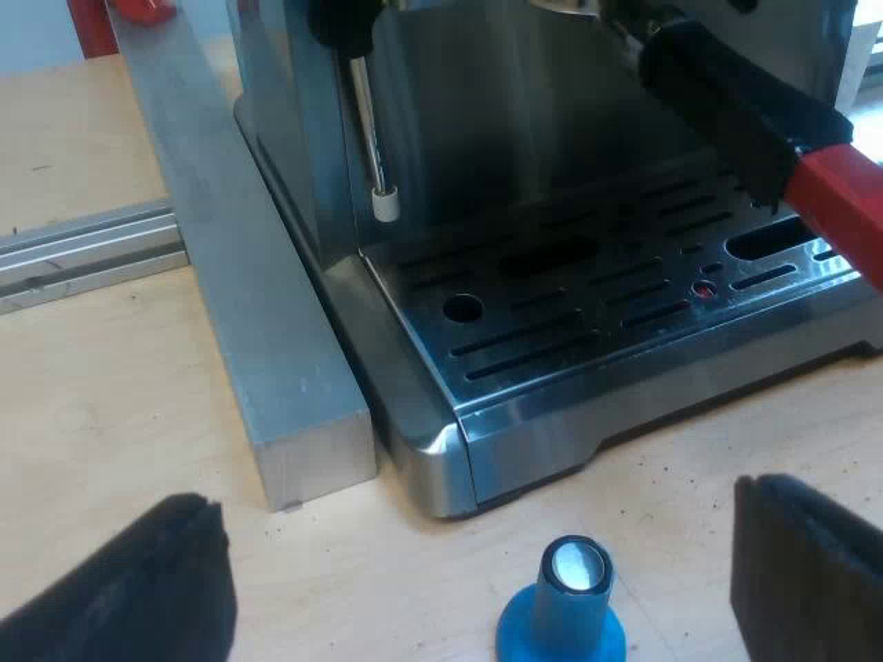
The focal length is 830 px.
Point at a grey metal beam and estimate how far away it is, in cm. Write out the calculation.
Location: (235, 276)
Endpoints: (189, 263), (286, 231)
Size in pixels = √((286 − 189)² + (263 − 231)²) = 102 px
Real size ≈ 5.1 cm
Distance from the camera = focal length × real size ÷ size in pixels = 830 × 5.1 ÷ 102 = 41.5 cm
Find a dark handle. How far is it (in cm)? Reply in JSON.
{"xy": [731, 104], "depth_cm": 25.0}
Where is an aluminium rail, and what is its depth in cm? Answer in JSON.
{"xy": [83, 248], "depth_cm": 46.5}
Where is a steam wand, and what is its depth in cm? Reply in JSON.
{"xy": [370, 124], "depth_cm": 36.4}
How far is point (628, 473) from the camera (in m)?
0.395
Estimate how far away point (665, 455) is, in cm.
40.3
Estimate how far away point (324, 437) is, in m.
0.356
